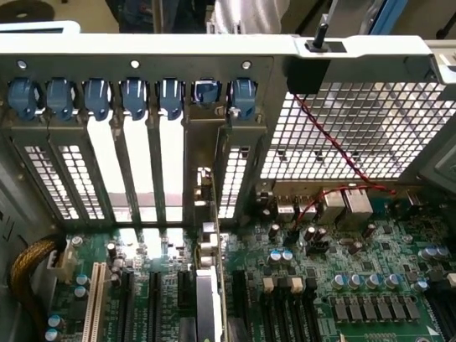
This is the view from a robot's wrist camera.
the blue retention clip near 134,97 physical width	0.013 metres.
